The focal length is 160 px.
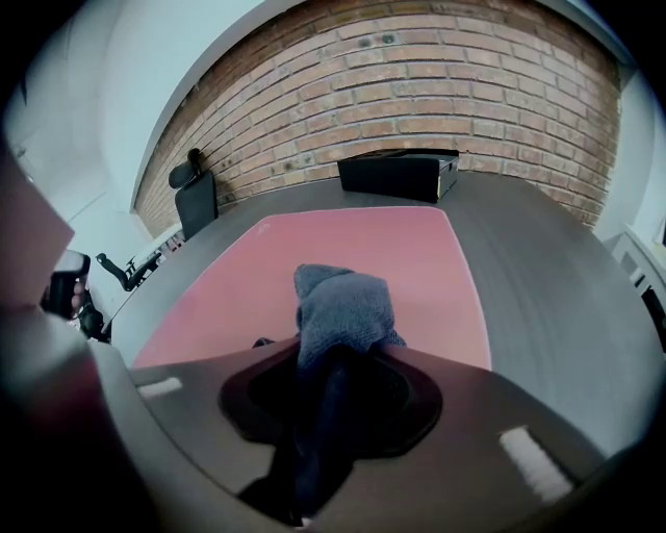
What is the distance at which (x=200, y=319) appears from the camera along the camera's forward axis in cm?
16.4

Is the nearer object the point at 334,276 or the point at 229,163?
the point at 334,276

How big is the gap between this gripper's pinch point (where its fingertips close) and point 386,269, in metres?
0.095

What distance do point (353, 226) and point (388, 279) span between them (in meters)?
0.121

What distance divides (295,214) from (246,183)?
58.3 cm

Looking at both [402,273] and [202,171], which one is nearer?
[402,273]

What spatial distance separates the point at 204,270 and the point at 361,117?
1.970 ft

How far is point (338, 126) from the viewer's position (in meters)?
0.429

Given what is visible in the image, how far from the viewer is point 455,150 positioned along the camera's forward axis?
28.4cm

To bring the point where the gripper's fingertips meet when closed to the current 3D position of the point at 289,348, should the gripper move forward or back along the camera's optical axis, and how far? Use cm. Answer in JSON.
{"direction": "back", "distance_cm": 2.8}

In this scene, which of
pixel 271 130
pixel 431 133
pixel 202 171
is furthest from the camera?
pixel 202 171

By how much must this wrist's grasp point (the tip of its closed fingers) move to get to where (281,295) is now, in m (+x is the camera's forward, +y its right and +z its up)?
(0.061, -0.050, 0.015)

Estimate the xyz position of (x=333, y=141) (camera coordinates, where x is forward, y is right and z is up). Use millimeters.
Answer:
(469, 4, 416)

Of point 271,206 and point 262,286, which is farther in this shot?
point 271,206

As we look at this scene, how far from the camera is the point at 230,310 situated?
0.541 feet

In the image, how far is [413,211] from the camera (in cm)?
23.9

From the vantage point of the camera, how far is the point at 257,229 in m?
0.335

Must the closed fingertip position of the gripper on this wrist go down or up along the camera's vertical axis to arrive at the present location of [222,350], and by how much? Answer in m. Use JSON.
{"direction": "down", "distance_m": 0.038}

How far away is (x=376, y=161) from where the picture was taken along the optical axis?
11.25 inches

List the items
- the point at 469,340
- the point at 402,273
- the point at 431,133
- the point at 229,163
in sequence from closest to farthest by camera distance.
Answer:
the point at 469,340 < the point at 402,273 < the point at 431,133 < the point at 229,163

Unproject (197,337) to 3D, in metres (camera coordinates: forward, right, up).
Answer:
(0.142, -0.162, -0.092)

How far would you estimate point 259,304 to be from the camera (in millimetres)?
164

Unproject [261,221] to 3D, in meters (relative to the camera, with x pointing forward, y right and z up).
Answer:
(0.372, -0.180, 0.100)

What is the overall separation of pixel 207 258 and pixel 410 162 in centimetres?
45.6

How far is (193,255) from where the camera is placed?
1.121 ft

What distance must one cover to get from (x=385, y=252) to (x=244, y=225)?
1.264 ft

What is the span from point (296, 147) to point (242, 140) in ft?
0.930
